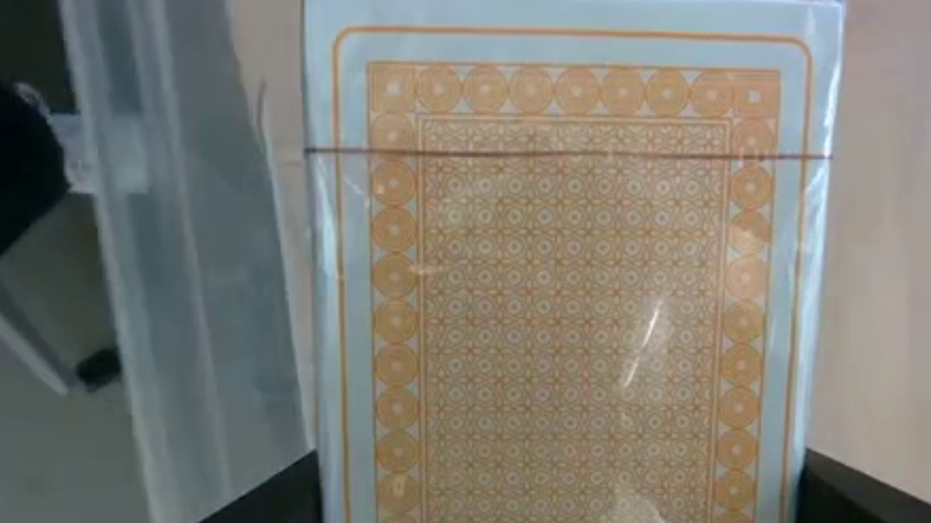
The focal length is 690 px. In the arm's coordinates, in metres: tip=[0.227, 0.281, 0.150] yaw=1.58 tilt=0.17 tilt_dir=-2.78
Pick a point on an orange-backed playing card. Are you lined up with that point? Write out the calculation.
Orange-backed playing card: pixel (568, 309)
Spot straight below the gripper: (568, 484)
Offset right in the picture: about -0.002 m
Offset up in the picture: about 0.029 m
Picture right, in the arm's axes = (cos(yaw), sin(yaw)) = (cos(1.58), sin(1.58)) = (-0.009, 1.000)
Picture up, in the arm's axes = (-sin(yaw), cos(yaw)) = (-1.000, -0.009)
Move = offset right * picture right + offset up * picture up = -0.002 * (-0.009, 1.000) + 0.029 * (-1.000, -0.009) = (-0.029, -0.002) m
Goal = tip + move = (0.227, 0.281) + (-0.029, -0.002) = (0.198, 0.279) m
Length of the move = sqrt((-0.029)^2 + (-0.002)^2) = 0.029 m
Lined up (within 0.02 m)? 0.029 >= 0.02, so no
